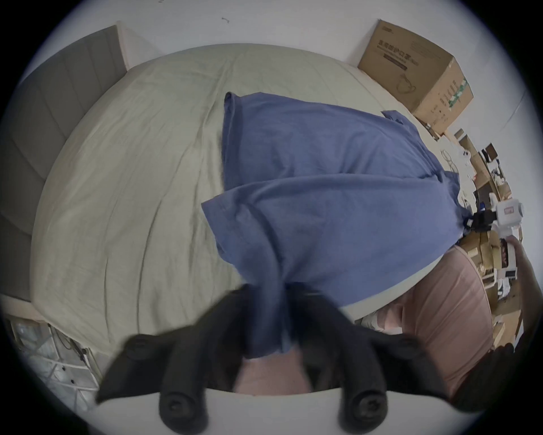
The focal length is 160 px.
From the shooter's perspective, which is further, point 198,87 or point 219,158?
point 198,87

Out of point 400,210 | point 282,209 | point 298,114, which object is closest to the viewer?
point 282,209

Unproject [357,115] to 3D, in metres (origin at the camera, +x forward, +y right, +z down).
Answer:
(0.275, 0.188, -0.225)

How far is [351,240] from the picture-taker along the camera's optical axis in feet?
0.577

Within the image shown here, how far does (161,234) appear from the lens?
13.9 centimetres

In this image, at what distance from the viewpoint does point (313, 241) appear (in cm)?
16.9

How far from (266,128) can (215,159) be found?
9.5 centimetres

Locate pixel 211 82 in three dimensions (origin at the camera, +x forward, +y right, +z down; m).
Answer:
(0.259, -0.134, -0.304)

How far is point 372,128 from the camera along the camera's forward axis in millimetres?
266

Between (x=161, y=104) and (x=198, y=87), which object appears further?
(x=198, y=87)

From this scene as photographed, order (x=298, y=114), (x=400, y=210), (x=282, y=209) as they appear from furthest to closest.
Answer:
1. (x=298, y=114)
2. (x=400, y=210)
3. (x=282, y=209)

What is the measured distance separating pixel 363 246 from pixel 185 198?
21.2 cm

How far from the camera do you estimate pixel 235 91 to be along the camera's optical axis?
24.8 cm

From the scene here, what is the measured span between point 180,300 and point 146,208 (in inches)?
4.12

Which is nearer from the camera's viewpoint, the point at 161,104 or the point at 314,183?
the point at 314,183

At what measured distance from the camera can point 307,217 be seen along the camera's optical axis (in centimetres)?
17.5

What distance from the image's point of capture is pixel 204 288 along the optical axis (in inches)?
5.33

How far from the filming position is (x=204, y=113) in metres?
0.211

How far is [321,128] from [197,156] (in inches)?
7.87

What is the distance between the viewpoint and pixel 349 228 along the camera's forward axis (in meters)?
0.181

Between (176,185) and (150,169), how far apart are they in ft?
0.178

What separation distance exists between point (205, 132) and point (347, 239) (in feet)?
0.769

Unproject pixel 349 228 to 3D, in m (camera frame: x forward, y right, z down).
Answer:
(0.180, 0.094, 0.013)
